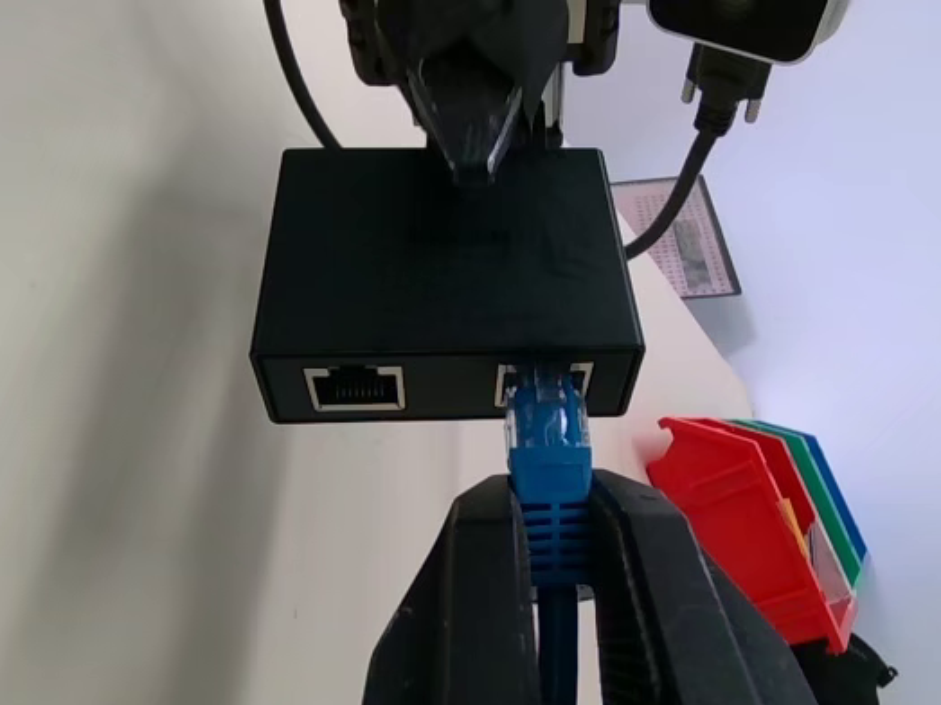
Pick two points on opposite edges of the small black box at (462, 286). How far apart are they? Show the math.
Real size ~ 6.3 cm
Edges: (261, 286), (630, 286)
Size in the image = 630 - 261 = 369 px
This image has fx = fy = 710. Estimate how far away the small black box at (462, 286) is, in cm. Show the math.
Distance from the camera = focal length * real size / size in the image = 710 * 6.3 / 369 = 12.1 cm
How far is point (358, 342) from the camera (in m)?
0.113
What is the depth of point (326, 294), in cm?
11.8
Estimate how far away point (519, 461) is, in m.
0.094
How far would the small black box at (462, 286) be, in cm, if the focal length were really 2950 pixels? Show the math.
Distance from the camera = focal length * real size / size in the image = 2950 * 6.3 / 369 = 50.4 cm
